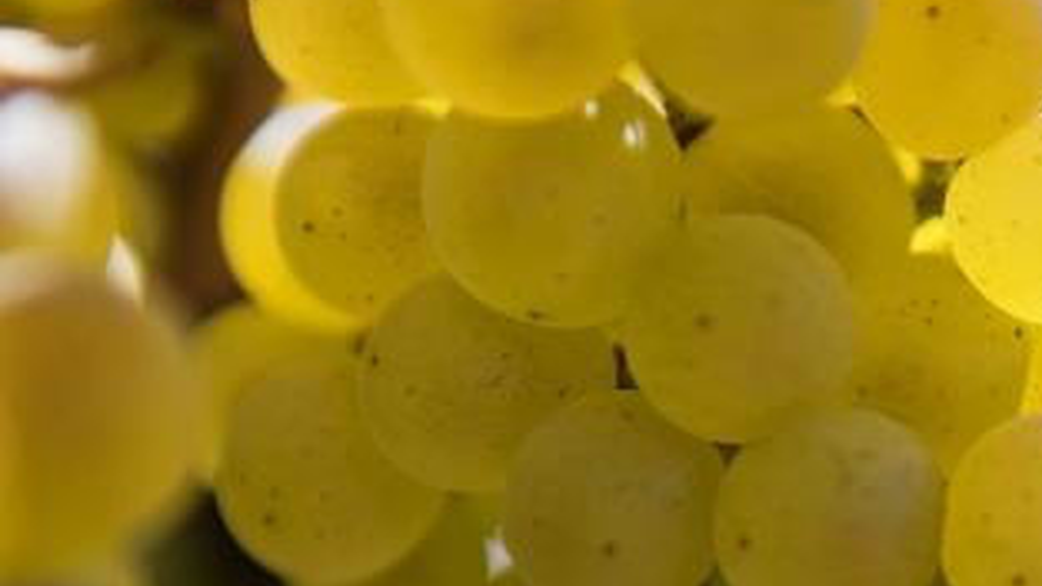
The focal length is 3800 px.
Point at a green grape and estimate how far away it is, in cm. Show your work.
Position in the image: (554, 208)
Endpoints: (431, 234), (680, 178)
Apparent span = sqrt((680 - 431)^2 + (234 - 178)^2) = 255 px
Actual span: about 1.4 cm
Depth = focal length * actual span / apparent span = 3800 * 1.4 / 255 = 20.9 cm
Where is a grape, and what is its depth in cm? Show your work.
Position in the image: (467, 384)
Endpoints: (361, 401), (614, 364)
Apparent span = sqrt((614 - 361)^2 + (401 - 364)^2) = 256 px
Actual span: about 1.5 cm
Depth = focal length * actual span / apparent span = 3800 * 1.5 / 256 = 22.3 cm
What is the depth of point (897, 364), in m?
0.22
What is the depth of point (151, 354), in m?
0.18
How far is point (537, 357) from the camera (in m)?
0.22
